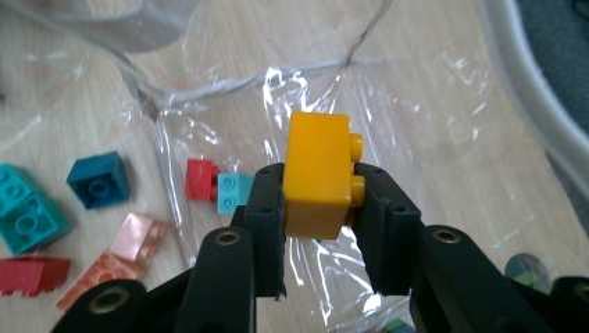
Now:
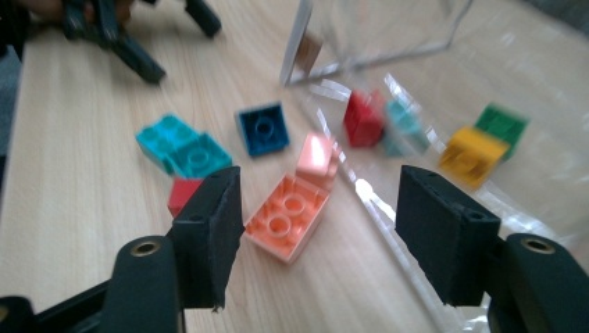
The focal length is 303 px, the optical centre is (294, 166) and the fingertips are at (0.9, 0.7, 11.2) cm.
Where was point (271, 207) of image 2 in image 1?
[85, 282]
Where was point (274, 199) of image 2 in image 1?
[88, 276]
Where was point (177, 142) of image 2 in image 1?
[8, 202]
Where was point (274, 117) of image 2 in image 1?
[108, 179]
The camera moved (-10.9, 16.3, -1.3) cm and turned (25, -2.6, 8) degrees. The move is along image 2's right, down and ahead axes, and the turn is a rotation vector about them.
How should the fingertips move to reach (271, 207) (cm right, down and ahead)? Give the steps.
Match in image 1: (85, 282)
Lens distortion: small
Corrected for the turn = (85, 282) rotated by (-25, 2.6, -8) degrees = (68, 513)
Shift in y = 513 − 207 = 306 px
Pixels from centre = 513 − 166 = 347 px
Depth = (focal length × move down − pixels from centre × move ahead) ÷ shift = (303 × 16.3 − 347 × (-1.3)) ÷ 306 = (4938.9 − (-451.1)) ÷ 306 = 5390 ÷ 306 = 17.6 cm
Right of the camera = (x − centre x) × depth ÷ focal length = (271 − 294) × 17.6 ÷ 303 = -1.3 cm
Down from the camera = (y − centre y) × depth ÷ focal length = (207 − 166) × 17.6 ÷ 303 = 2.4 cm
From the fingertips = (right, down, depth) − fingertips = (-1.3, 2.4, 17.6) − (0.9, 0.7, 11.2) = (-2.2, 1.7, 6.4) cm
Between the fingers? no
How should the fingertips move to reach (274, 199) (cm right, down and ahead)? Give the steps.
Match in image 1: (88, 276)
Lens distortion: small
Corrected for the turn = (88, 276) rotated by (-25, 2.6, -8) degrees = (74, 501)
Shift in y = 501 − 199 = 302 px
Pixels from centre = 501 − 166 = 335 px
Depth = (focal length × move down − pixels from centre × move ahead) ÷ shift = (303 × 16.3 − 335 × (-1.3)) ÷ 302 = (4938.9 − (-435.5)) ÷ 302 = 5374.4 ÷ 302 = 17.8 cm
Right of the camera = (x − centre x) × depth ÷ focal length = (274 − 294) × 17.8 ÷ 303 = -1.2 cm
Down from the camera = (y − centre y) × depth ÷ focal length = (199 − 166) × 17.8 ÷ 303 = 1.9 cm
From the fingertips = (right, down, depth) − fingertips = (-1.2, 1.9, 17.8) − (0.9, 0.7, 11.2) = (-2.1, 1.2, 6.6) cm
Between the fingers? no
